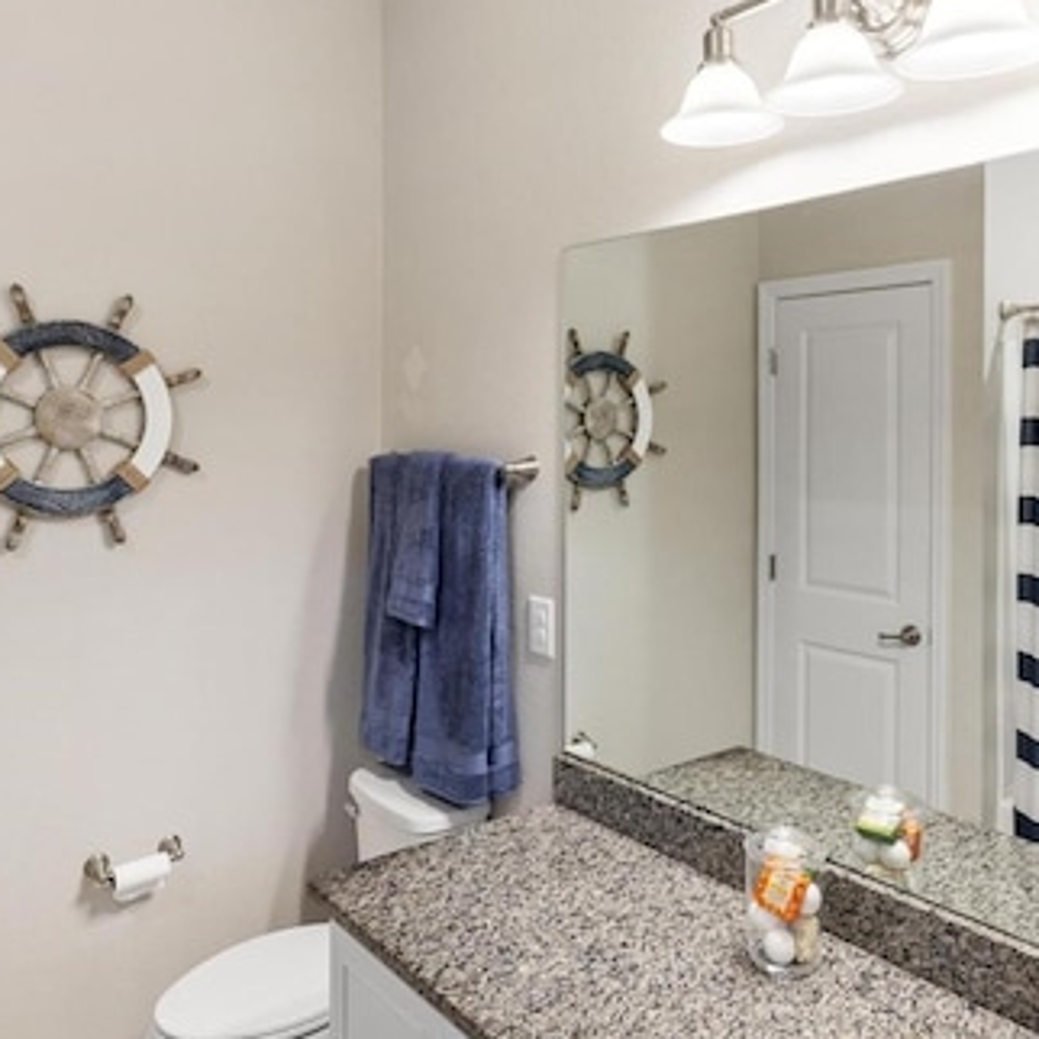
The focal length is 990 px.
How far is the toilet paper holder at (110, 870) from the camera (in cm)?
201.4
